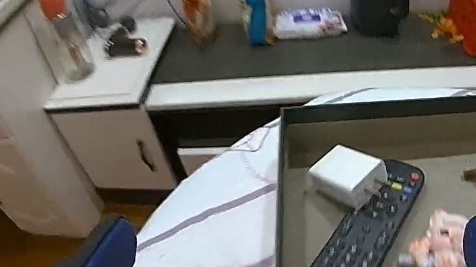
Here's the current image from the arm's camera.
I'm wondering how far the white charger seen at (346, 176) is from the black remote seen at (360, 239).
Roughly 5.1 cm

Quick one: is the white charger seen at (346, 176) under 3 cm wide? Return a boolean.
False

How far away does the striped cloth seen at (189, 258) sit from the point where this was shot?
Roughly 28.8 cm

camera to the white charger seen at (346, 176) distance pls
Roughly 29.8 cm

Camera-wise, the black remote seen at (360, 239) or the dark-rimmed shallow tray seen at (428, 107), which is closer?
The black remote

